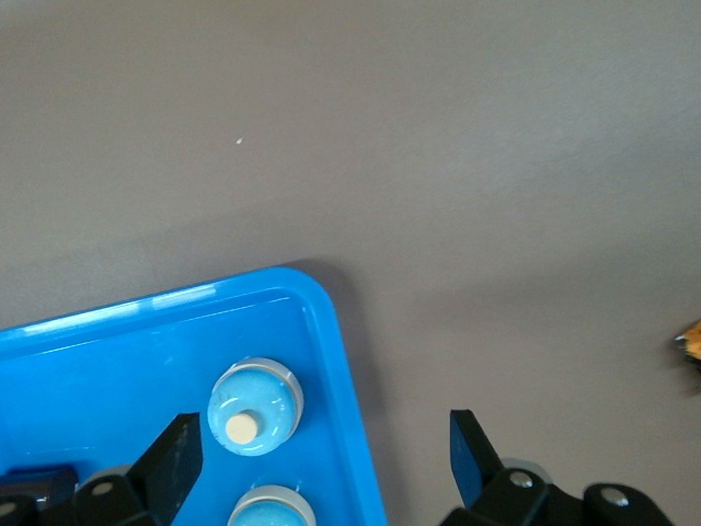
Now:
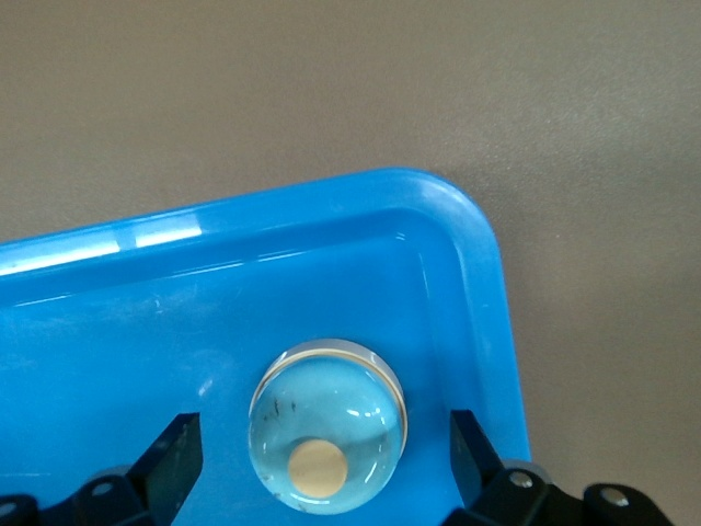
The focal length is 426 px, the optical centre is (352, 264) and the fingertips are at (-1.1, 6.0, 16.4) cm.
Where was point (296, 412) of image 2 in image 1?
[231, 400]
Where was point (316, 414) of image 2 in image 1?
[241, 400]
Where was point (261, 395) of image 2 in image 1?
[214, 391]
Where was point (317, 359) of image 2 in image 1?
[245, 370]
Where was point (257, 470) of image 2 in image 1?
[213, 433]
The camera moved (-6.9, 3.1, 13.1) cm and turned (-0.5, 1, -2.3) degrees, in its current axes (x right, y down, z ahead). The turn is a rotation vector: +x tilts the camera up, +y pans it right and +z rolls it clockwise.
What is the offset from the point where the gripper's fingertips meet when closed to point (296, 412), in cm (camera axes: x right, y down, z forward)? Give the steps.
Same point in image 1: (231, 400)
Lens distortion: small
With the camera's turn undone = (231, 400) rotated by (0.5, -1, 2.3) degrees = (218, 391)
Disparity in x = 218 - 296 = -78 px
Pixels from centre = 218 - 352 = -134 px
Depth = (focal length * move right - pixels from centre * move ahead) / disparity = (426 * (-6.9) - (-134) * 13.1) / (-78) = (-2939.4 - (-1755.4)) / (-78) = -1184 / (-78) = 15.2 cm
Right of the camera = (x - centre x) * depth / focal length = (296 - 352) * 15.2 / 426 = -2.0 cm
Down from the camera = (y - centre y) * depth / focal length = (412 - 264) * 15.2 / 426 = 5.3 cm
From the fingertips = (right, down, depth) - fingertips = (-2.0, 5.3, 15.2) - (-1.1, 6.0, 16.4) = (-0.9, -0.7, -1.2) cm
Is that point where the fingertips would close? yes
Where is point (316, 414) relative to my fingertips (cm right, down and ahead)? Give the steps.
Same point in image 1: (241, 400)
Lens distortion: small
With the camera's turn undone = (241, 400) rotated by (0.5, -1, 2.3) degrees = (228, 392)
Disparity in x = 228 - 316 = -88 px
Pixels from centre = 228 - 352 = -124 px
Depth = (focal length * move right - pixels from centre * move ahead) / disparity = (426 * (-6.9) - (-124) * 13.1) / (-88) = (-2939.4 - (-1624.4)) / (-88) = -1315 / (-88) = 14.9 cm
Right of the camera = (x - centre x) * depth / focal length = (316 - 352) * 14.9 / 426 = -1.3 cm
Down from the camera = (y - centre y) * depth / focal length = (414 - 264) * 14.9 / 426 = 5.2 cm
From the fingertips = (right, down, depth) - fingertips = (-1.3, 5.2, 14.9) - (-1.1, 6.0, 16.4) = (-0.2, -0.8, -1.5) cm
Is that point where the fingertips would close? yes
